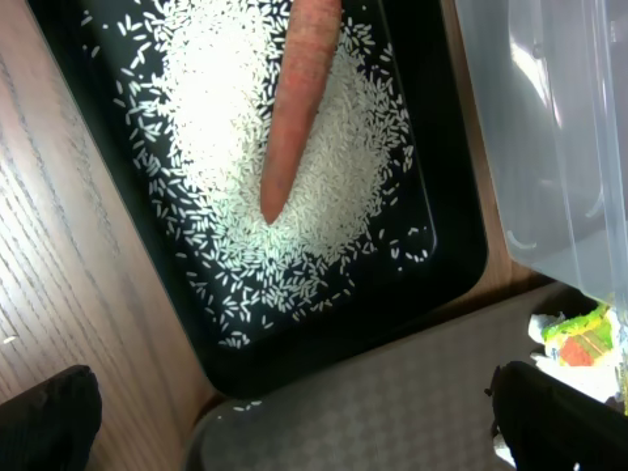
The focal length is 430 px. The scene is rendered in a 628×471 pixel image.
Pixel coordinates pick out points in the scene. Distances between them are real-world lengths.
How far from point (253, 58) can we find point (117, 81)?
2.88 inches

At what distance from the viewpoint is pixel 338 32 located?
0.222 metres

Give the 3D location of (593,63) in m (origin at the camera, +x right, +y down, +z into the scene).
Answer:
(0.129, -0.079, 0.201)

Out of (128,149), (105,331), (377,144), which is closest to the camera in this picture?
(128,149)

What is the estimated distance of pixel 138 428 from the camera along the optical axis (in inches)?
10.48

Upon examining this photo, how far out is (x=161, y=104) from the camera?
0.734 feet

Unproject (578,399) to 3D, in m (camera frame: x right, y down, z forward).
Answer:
(0.045, 0.028, 0.074)

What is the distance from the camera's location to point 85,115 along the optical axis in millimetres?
209

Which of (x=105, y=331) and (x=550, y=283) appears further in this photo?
(x=550, y=283)

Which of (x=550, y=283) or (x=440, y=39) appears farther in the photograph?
(x=550, y=283)

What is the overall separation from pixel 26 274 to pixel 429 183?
0.818ft

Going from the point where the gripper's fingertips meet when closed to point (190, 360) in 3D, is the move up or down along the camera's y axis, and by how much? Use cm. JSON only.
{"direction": "down", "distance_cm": 4.6}

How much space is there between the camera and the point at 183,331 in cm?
25.0

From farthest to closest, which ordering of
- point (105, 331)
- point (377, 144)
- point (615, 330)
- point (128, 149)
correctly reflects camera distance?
point (615, 330)
point (377, 144)
point (105, 331)
point (128, 149)

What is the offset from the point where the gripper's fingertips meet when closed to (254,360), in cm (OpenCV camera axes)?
(-3.4, 4.8, 18.0)

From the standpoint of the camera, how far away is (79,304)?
0.236 m

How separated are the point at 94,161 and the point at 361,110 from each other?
15.7cm

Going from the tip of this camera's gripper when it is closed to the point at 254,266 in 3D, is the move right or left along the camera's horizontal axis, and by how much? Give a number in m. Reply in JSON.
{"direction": "left", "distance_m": 0.032}

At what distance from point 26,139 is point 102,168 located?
1.49 inches

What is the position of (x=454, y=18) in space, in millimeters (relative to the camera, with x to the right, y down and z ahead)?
(88, -136, 270)

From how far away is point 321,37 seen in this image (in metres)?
0.216

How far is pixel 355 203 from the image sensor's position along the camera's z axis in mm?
276

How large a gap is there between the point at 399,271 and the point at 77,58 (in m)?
0.232

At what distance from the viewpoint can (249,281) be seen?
0.264m

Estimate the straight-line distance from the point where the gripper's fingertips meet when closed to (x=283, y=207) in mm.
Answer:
166

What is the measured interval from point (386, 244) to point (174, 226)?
0.139m

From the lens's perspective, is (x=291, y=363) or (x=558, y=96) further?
(x=291, y=363)
